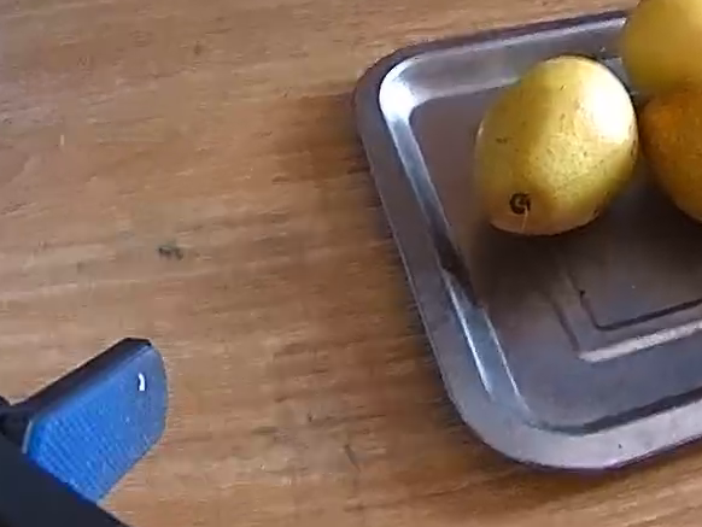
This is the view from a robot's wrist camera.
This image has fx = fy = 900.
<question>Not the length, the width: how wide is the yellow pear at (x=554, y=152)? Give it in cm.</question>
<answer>5.4 centimeters</answer>
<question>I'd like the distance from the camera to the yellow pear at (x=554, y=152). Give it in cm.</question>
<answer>27.7 centimeters</answer>
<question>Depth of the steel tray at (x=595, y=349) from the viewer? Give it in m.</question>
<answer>0.272 meters</answer>
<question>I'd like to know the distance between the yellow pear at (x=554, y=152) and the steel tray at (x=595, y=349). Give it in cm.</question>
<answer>6.3 centimeters</answer>
